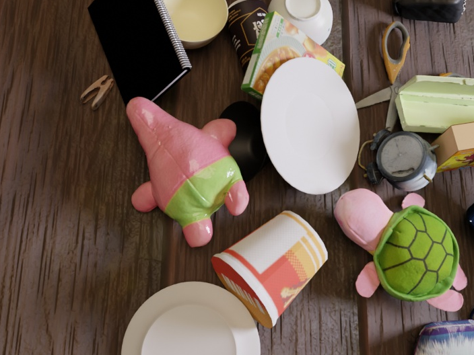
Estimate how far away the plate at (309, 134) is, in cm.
93.7
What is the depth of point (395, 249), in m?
0.868
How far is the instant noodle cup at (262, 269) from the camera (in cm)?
86.5
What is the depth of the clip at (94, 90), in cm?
95.2
